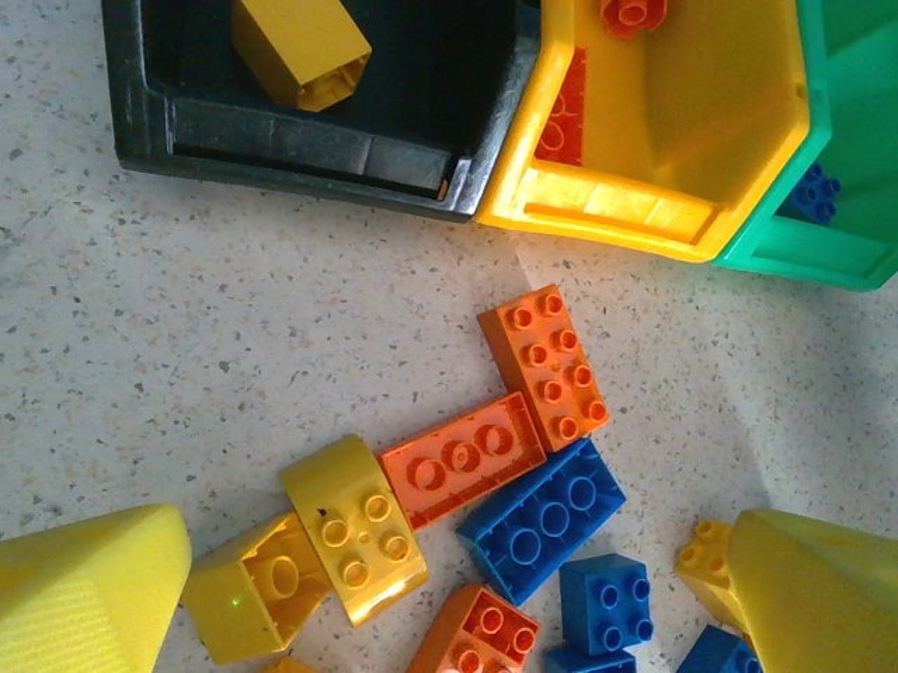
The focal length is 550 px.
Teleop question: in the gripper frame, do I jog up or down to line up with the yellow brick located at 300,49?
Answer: up
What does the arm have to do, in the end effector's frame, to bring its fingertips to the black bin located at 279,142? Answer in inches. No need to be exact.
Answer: 2 left, 2 up, 5 forward
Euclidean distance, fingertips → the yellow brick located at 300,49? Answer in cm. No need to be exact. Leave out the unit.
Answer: 17
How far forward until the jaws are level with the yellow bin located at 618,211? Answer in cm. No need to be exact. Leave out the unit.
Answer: 15
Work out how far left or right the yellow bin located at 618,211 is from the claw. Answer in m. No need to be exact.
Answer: 0.06 right
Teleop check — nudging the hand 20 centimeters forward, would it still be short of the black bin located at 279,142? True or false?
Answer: false
